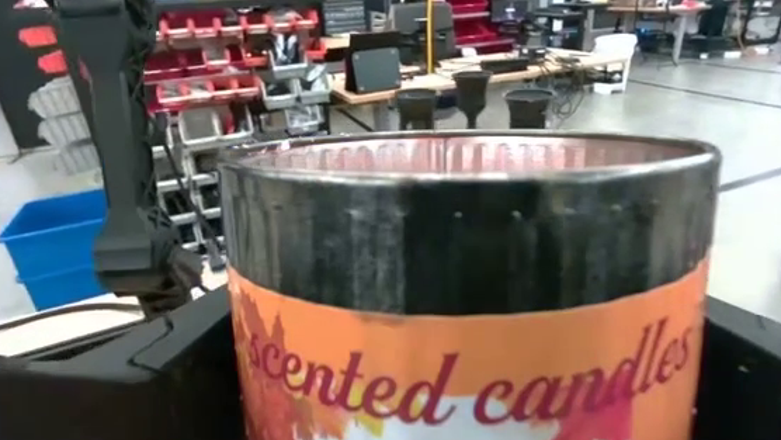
The gap from the gripper tips to the candle tin near (468, 294) is around 59 millimetres.
